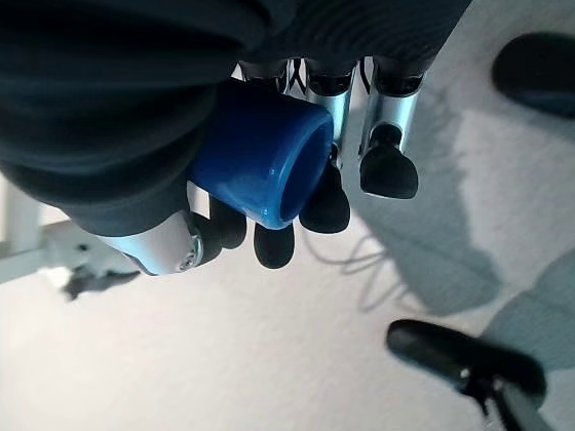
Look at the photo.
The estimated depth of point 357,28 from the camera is 3.1 inches.
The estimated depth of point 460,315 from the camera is 19.5 inches.
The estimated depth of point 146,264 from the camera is 3.8 inches.
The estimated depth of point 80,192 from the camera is 2.4 inches.
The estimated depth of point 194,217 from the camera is 3.9 inches.
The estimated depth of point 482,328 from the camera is 19.1 inches.
